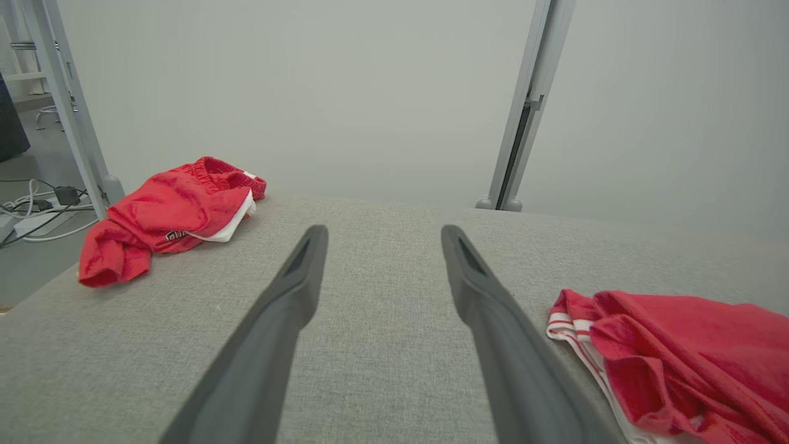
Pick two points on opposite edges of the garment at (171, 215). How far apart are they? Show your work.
True span ≈ 22.1 cm
Opposite edges: (82, 251), (262, 179)
Apparent span = √((262 - 82)² + (251 - 179)²) = 194 px
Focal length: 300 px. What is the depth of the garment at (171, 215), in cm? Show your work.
Depth = focal length · true span / apparent span = 300 · 22.1 / 194 = 34.2 cm
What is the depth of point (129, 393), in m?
0.183
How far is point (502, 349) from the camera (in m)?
0.063
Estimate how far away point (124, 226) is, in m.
0.304
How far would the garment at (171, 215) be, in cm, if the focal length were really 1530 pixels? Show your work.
Depth = focal length · true span / apparent span = 1530 · 22.1 / 194 = 174.3 cm
